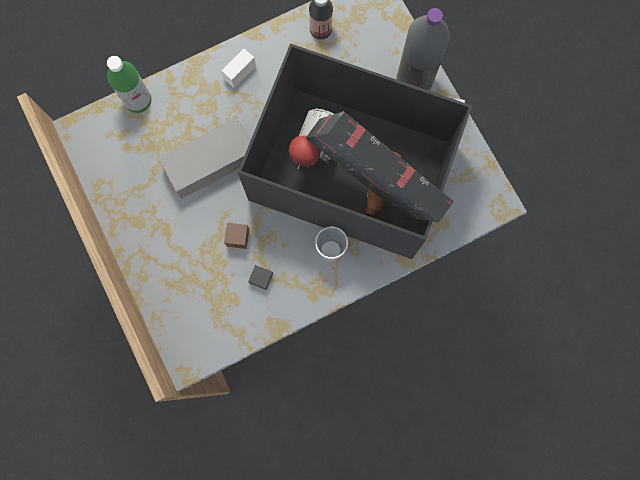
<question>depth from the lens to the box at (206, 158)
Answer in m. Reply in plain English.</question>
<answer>Depth: 1.59m.</answer>
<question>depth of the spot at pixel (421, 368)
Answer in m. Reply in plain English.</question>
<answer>Depth: 2.48m.</answer>
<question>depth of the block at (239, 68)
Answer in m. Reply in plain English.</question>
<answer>Depth: 1.65m.</answer>
